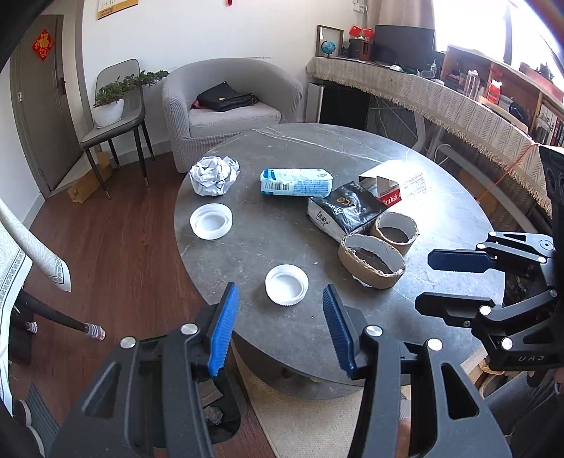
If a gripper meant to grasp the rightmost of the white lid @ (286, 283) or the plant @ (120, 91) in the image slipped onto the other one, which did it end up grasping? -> the plant
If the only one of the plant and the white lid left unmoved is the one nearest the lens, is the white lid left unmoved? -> yes
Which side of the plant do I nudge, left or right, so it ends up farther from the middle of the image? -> right
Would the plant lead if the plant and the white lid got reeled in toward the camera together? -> no
